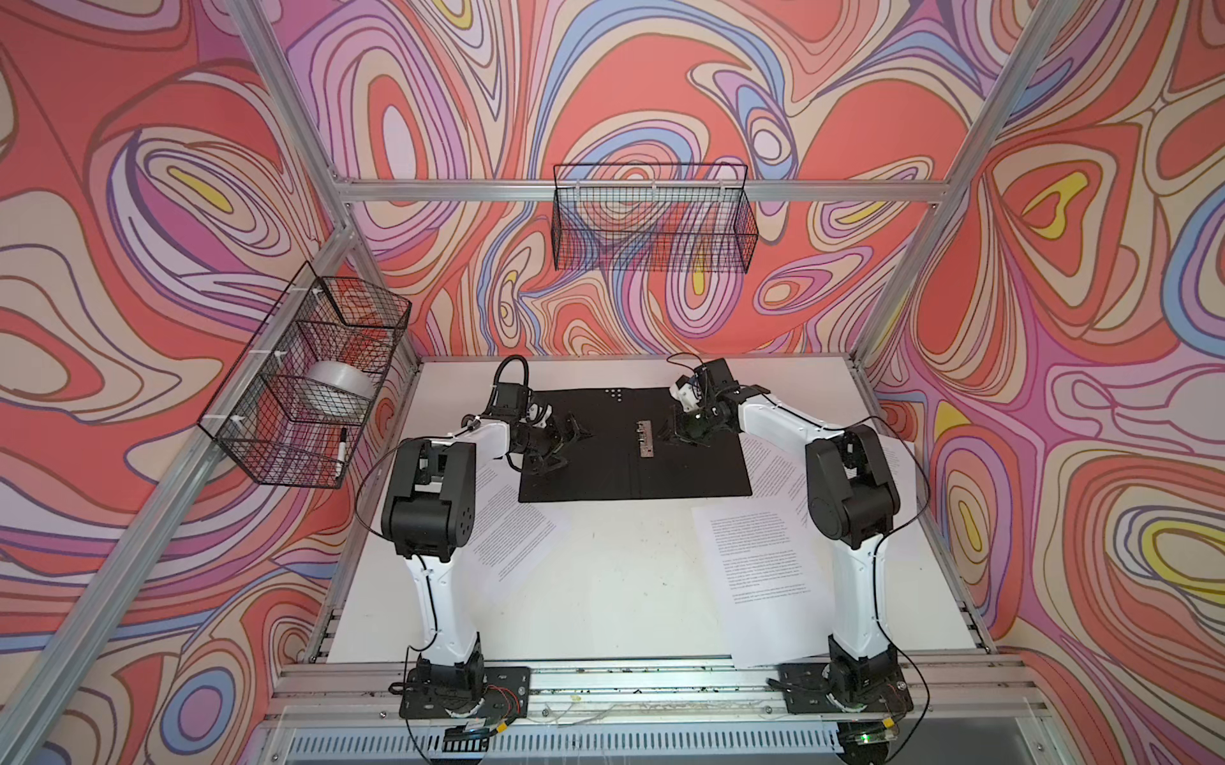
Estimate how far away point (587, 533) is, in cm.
91.9
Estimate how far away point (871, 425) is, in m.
1.109
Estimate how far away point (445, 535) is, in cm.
54.1
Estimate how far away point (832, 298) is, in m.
1.160
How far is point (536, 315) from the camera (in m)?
1.177
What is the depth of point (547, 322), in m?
1.190
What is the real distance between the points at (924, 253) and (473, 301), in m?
1.035
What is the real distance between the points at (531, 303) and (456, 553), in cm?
71.8
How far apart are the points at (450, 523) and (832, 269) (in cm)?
100.4
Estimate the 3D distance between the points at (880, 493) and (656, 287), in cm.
70.6
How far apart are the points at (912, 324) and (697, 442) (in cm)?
59.4
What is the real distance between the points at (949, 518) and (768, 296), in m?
0.618
